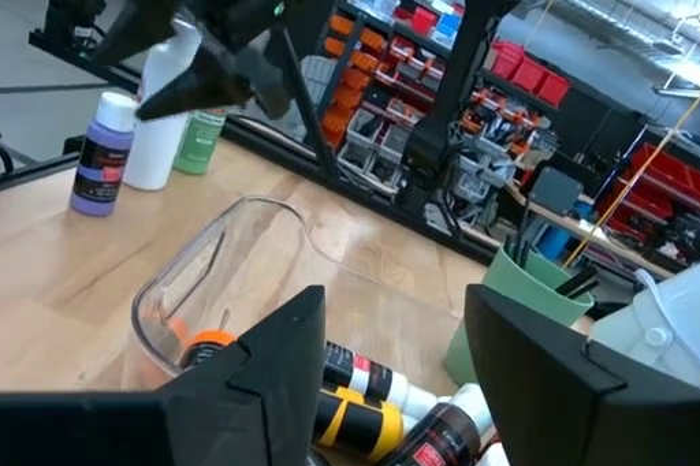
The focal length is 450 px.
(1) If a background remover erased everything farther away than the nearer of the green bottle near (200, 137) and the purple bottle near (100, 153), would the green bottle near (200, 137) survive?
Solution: No
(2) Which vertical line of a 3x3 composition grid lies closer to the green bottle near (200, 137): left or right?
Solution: Left
